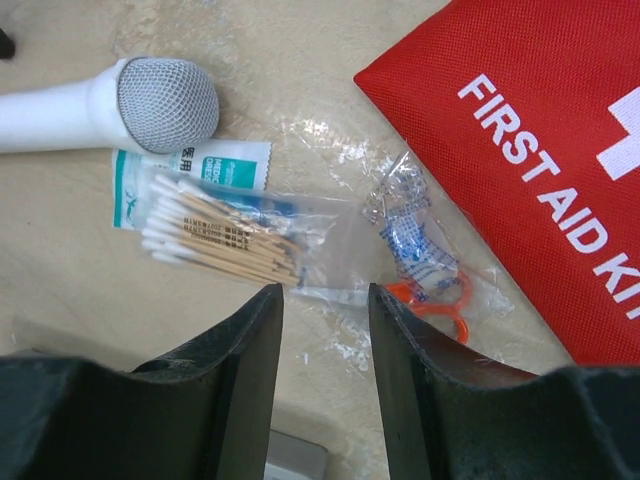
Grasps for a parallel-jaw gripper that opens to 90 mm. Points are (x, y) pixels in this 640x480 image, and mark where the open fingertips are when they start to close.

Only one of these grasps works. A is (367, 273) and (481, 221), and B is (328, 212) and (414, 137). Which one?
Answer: A

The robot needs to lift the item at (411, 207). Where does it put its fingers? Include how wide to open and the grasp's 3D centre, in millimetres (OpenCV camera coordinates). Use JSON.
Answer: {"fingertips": [[378, 269], [465, 222]], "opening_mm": 46, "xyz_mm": [43, 0, 184]}

